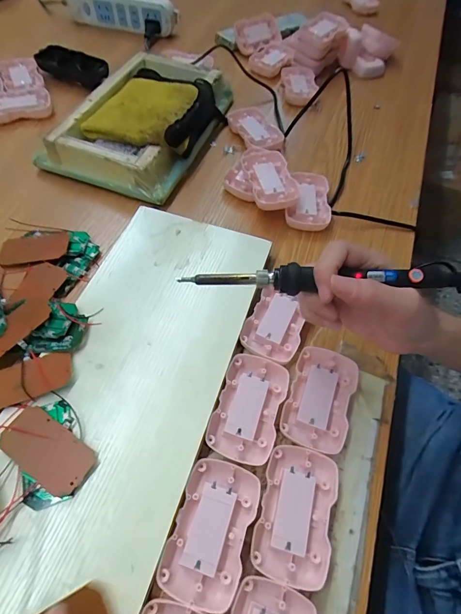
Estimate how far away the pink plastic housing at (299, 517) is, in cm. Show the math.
Opposite edges: (309, 449), (285, 584)
Physical size ≈ 10.5 cm
Size in pixels = sqrt((309 - 285)^2 + (584 - 449)^2) = 137 px
Focal length ≈ 350 px
Distance from the camera = focal length * physical size / size in pixels = 350 * 10.5 / 137 = 26.8 cm
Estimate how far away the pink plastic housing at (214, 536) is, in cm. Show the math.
Opposite edges: (235, 464), (186, 606)
Physical size ≈ 11.1 cm
Size in pixels = sqrt((235 - 186)^2 + (606 - 464)^2) = 150 px
Distance from the camera = focal length * physical size / size in pixels = 350 * 11.1 / 150 = 25.9 cm
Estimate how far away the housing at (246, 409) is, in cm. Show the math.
Opposite edges: (268, 359), (231, 460)
Physical size ≈ 9.3 cm
Size in pixels = sqrt((268 - 231)^2 + (460 - 359)^2) = 108 px
Distance from the camera = focal length * physical size / size in pixels = 350 * 9.3 / 108 = 30.1 cm
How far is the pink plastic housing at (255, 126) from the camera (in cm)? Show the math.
Opposite edges: (238, 109), (280, 151)
Physical size ≈ 8.7 cm
Size in pixels = sqrt((280 - 238)^2 + (151 - 109)^2) = 59 px
Distance from the camera = focal length * physical size / size in pixels = 350 * 8.7 / 59 = 51.6 cm
